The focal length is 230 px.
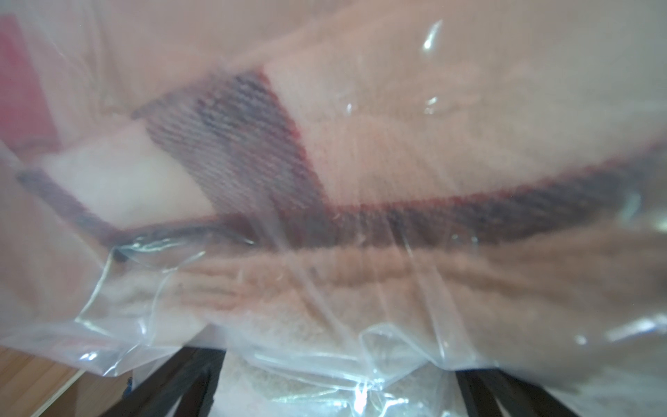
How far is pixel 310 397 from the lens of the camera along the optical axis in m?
0.10

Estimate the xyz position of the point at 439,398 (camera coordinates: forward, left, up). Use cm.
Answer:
(9.0, -4.1, -7.0)

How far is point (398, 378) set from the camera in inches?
3.54

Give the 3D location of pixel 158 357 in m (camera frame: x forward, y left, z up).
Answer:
(0.123, 0.092, -0.075)

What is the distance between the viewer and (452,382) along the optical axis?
0.09 m

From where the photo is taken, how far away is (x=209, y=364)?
0.08 meters

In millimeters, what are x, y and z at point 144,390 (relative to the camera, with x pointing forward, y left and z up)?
(62, 50, -46)

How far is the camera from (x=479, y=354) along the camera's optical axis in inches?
2.94

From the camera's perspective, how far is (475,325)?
75 millimetres

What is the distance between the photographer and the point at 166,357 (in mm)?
128

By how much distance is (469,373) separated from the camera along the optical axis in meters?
0.08

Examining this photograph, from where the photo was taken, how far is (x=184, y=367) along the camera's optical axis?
71 millimetres
